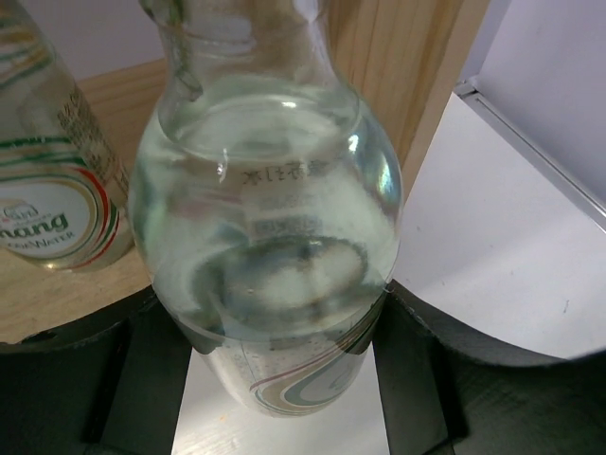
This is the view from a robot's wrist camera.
> Check which of the spot at pixel (579, 334) and the spot at pixel (559, 87) is farther from the camera.
(1) the spot at pixel (559, 87)
(2) the spot at pixel (579, 334)
1
> Tell me the distance between the camera and the spot at pixel (511, 155).
(1) 53.1 cm
(2) 7.2 cm
(3) 27.3 cm
(4) 14.0 cm
1
> Estimate how far from the lens the spot at pixel (170, 227) is.
(1) 4.2 cm
(2) 2.3 cm
(3) 7.6 cm
3
> What's nearer the camera in this picture, the spot at pixel (111, 227) or the spot at pixel (55, 230)?
(1) the spot at pixel (111, 227)
(2) the spot at pixel (55, 230)
2
> Estimate how far from the lens the spot at pixel (21, 244) is.
(1) 4.8 cm
(2) 8.6 cm
(3) 2.7 cm
(4) 15.3 cm
4
